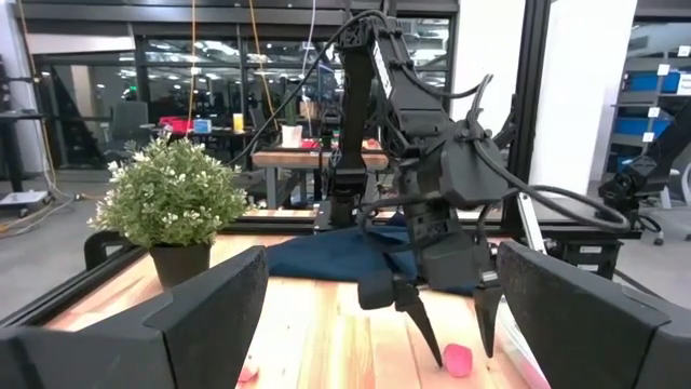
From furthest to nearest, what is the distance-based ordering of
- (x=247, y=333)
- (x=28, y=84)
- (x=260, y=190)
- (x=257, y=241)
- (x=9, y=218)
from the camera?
(x=28, y=84)
(x=9, y=218)
(x=260, y=190)
(x=257, y=241)
(x=247, y=333)

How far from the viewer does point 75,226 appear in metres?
3.236

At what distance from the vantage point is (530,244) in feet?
2.263

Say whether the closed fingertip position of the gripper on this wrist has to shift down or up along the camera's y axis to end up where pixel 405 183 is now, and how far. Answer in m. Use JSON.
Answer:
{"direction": "up", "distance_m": 0.036}

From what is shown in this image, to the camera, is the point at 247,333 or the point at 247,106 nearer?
the point at 247,333

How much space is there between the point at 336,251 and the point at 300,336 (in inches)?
9.18

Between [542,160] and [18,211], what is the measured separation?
5565 mm

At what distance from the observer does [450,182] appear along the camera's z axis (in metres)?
0.302

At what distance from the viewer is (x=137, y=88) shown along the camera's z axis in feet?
14.438

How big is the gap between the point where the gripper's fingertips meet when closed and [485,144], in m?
0.252

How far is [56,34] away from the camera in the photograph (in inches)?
163.52

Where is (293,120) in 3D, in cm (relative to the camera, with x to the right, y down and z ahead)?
(-39.1, -54.3, 244.7)

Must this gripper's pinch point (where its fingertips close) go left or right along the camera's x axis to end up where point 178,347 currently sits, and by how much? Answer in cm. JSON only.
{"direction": "left", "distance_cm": 4.0}

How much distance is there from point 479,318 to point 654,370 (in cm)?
34.5

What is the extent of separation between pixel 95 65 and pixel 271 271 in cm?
510.0

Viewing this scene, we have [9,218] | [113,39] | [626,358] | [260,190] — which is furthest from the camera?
[113,39]

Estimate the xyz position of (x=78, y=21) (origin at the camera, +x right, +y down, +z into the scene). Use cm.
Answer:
(-326.6, -213.4, 417.1)

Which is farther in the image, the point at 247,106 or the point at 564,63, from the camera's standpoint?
the point at 247,106

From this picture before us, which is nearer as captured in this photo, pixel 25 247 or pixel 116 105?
pixel 25 247

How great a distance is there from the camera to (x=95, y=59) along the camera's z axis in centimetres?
427.2

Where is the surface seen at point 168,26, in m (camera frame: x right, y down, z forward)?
(-2.239, -2.132, 4.304)

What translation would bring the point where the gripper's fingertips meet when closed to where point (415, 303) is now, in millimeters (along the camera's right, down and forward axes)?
(59, 90, 254)

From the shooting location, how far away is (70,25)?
416.5cm

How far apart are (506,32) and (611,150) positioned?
194.6 cm

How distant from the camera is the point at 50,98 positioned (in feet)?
14.020

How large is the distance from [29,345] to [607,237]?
0.944m

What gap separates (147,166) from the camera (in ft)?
1.414
